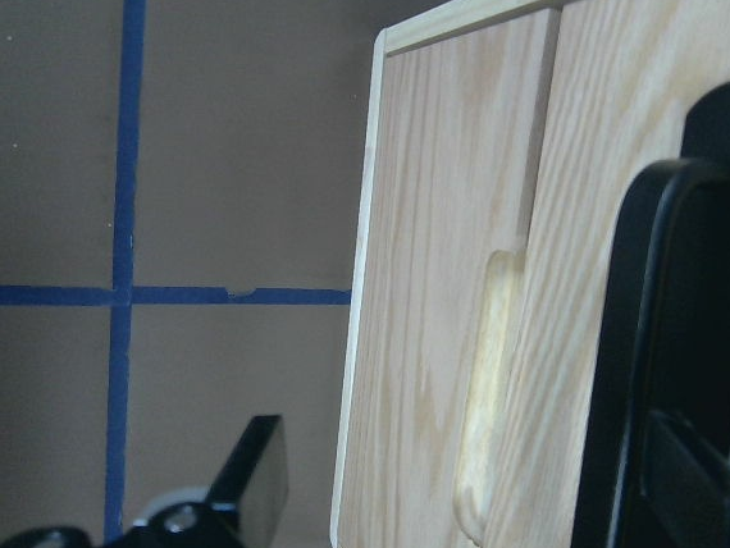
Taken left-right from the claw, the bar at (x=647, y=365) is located 4.3 centimeters right.
